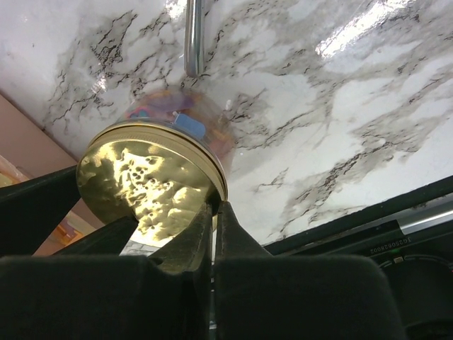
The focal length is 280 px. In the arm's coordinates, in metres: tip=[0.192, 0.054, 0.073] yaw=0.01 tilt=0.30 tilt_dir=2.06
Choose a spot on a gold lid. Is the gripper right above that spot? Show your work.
Gold lid: at (140, 169)
Where the gripper would land: (230, 154)
Offset right in the picture ≈ -0.040 m
Offset up in the picture ≈ 0.021 m, ignoring height (the point only appears below the landing spot because of the viewpoint)
Picture right, in the arm's axes = (cos(yaw), sin(yaw)) = (cos(0.01), sin(0.01)) = (1.000, 0.010)
Picture up, in the arm's axes = (-sin(yaw), cos(yaw)) = (-0.010, 1.000)
Move = offset right × picture right + offset up × picture up = -0.040 × (1.000, 0.010) + 0.021 × (-0.010, 1.000) = (-0.040, 0.021) m
New position = tip + move = (0.192, 0.054) + (-0.040, 0.021) = (0.152, 0.075) m
Length of the move = √((-0.040)² + 0.021²) = 0.045 m
Lined up (within 0.02 m)? 0.045 ≥ 0.02, so no
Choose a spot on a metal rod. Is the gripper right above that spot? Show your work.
Metal rod: at (194, 49)
Where the gripper would land: (230, 154)
Offset right in the picture ≈ -0.018 m
Offset up in the picture ≈ 0.070 m
Picture right, in the arm's axes = (cos(yaw), sin(yaw)) = (cos(0.01), sin(0.01)) = (1.000, 0.010)
Picture up, in the arm's axes = (-sin(yaw), cos(yaw)) = (-0.010, 1.000)
Move = offset right × picture right + offset up × picture up = -0.018 × (1.000, 0.010) + 0.070 × (-0.010, 1.000) = (-0.019, 0.070) m
New position = tip + move = (0.192, 0.054) + (-0.019, 0.070) = (0.173, 0.124) m
Length of the move = √((-0.019)² + 0.070²) = 0.073 m
Lined up (within 0.02 m)? 0.073 ≥ 0.02, so no
